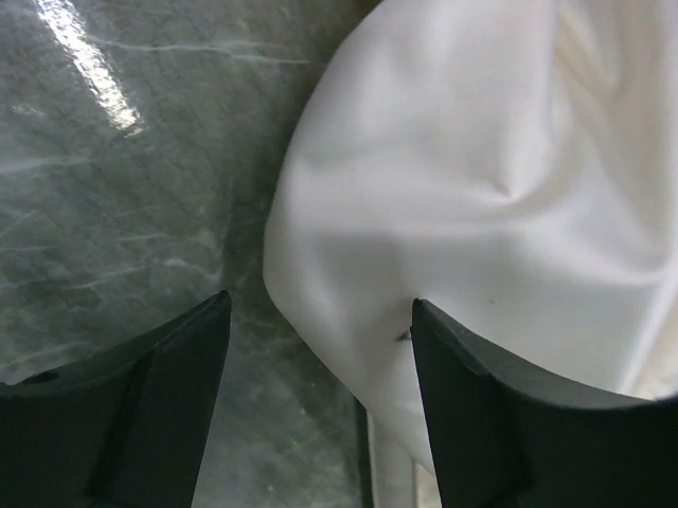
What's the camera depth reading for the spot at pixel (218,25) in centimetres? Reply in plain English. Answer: The distance between the camera and the spot at pixel (218,25) comes out to 15.7 cm.
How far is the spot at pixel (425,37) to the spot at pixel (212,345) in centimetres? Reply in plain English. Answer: The straight-line distance between the spot at pixel (425,37) and the spot at pixel (212,345) is 12.8 cm.
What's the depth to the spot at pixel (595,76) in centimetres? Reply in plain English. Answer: In camera coordinates, the spot at pixel (595,76) has a depth of 19.2 cm.
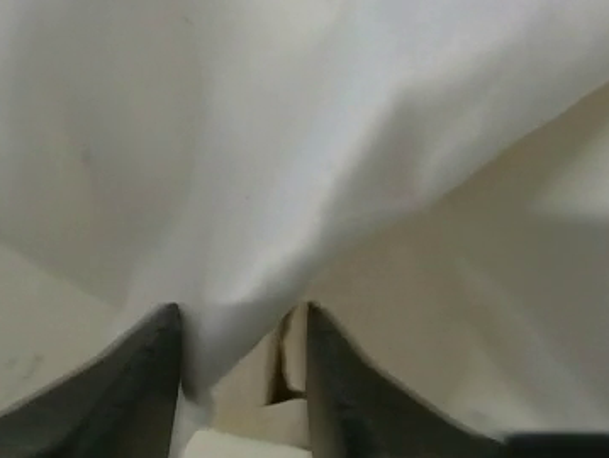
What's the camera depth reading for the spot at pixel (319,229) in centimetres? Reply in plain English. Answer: The distance between the camera and the spot at pixel (319,229) comes out to 11.3 cm.
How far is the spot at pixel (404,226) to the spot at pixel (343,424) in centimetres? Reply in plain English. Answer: The straight-line distance between the spot at pixel (404,226) and the spot at pixel (343,424) is 6.1 cm.
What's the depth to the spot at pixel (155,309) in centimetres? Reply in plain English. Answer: In camera coordinates, the spot at pixel (155,309) has a depth of 14.1 cm.
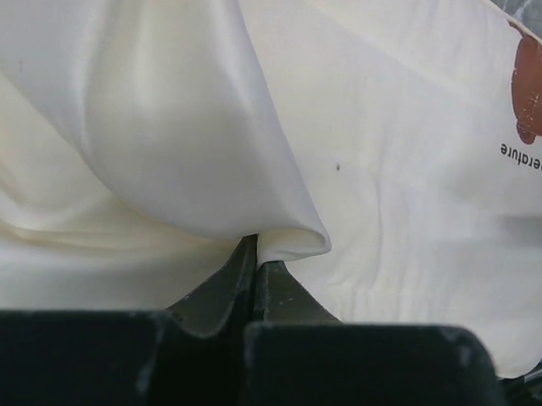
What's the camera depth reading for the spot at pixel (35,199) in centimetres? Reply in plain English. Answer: The distance between the camera and the spot at pixel (35,199) comes out to 13.8 cm.
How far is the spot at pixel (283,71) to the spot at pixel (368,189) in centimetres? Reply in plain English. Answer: The straight-line distance between the spot at pixel (283,71) and the spot at pixel (368,189) is 7.9 cm.
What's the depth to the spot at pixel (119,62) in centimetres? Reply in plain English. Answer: In camera coordinates, the spot at pixel (119,62) has a depth of 13.7 cm.
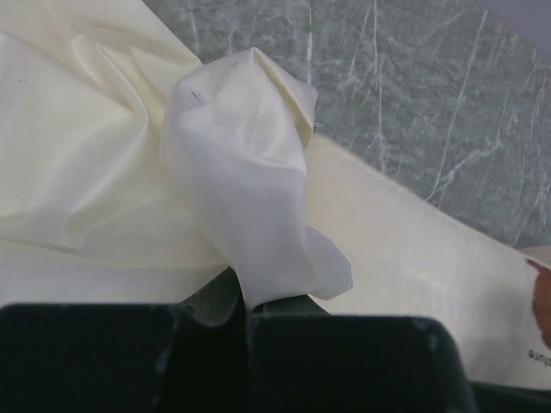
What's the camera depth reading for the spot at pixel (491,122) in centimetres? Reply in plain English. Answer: The distance between the camera and the spot at pixel (491,122) comes out to 53.8 cm.
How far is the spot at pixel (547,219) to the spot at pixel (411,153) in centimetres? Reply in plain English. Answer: The straight-line distance between the spot at pixel (547,219) and the spot at pixel (411,153) is 41.3 cm.
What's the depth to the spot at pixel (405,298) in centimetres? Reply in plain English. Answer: In camera coordinates, the spot at pixel (405,298) has a depth of 31.5 cm.
